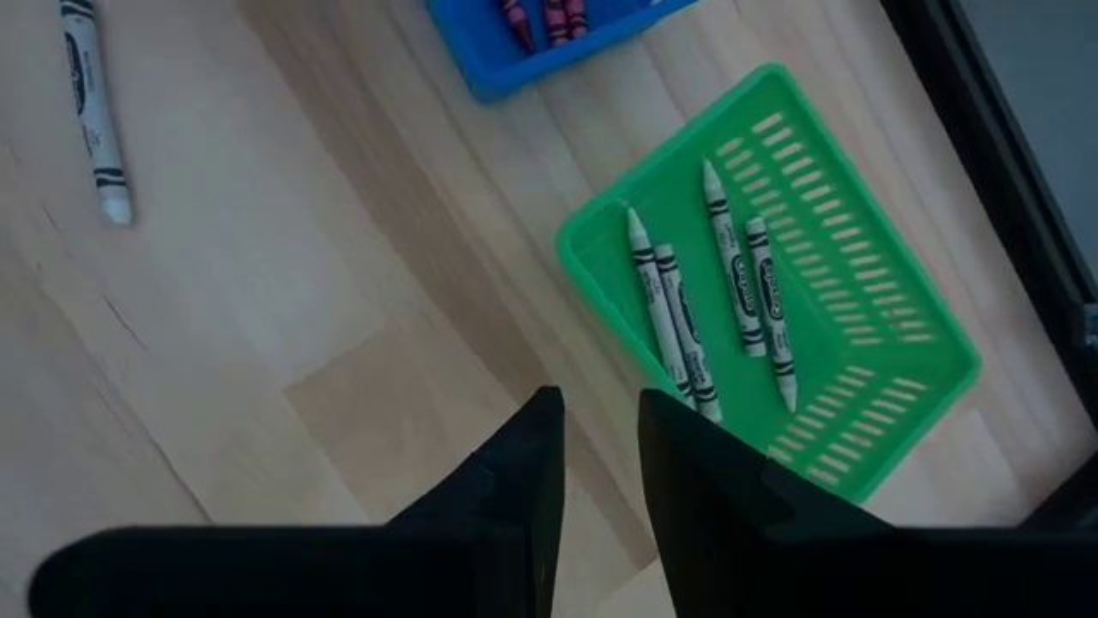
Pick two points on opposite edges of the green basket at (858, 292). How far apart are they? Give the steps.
Actual size ≈ 15.2 cm
Edge pixels: (659, 147), (896, 466)
Apparent size = √((896 - 659)² + (466 - 147)²) = 397 px
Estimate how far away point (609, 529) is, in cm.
24.6
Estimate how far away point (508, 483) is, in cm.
6.8
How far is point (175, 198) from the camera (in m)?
0.208
